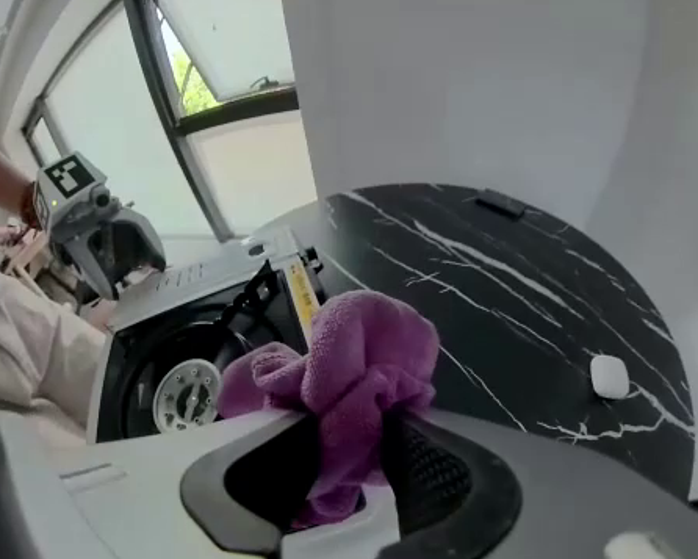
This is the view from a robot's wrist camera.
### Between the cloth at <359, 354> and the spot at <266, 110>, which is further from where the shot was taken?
The spot at <266, 110>.

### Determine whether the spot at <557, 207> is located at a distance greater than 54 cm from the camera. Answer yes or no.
Yes.

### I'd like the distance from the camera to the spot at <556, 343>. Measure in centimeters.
23.2 cm.

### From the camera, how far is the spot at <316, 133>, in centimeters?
69.9 cm.

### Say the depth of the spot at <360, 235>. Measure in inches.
16.3 in.

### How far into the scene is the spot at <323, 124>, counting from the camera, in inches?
26.4 in.

